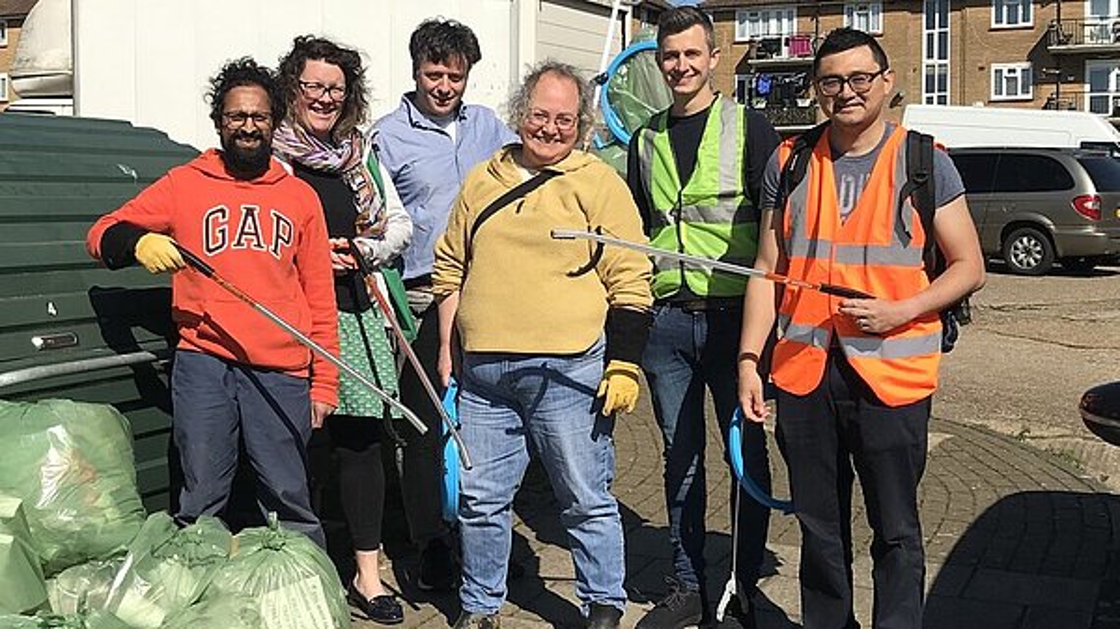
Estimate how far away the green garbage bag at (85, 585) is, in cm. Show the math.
Edges: (46, 582), (120, 568)
True size ~ 19.5 cm
Apparent size = sqrt((120 - 46)**2 + (582 - 568)**2) = 75 px
Focal length ~ 1330 px
Distance = focal length * true size / apparent size = 1330 * 19.5 / 75 = 345.8 cm
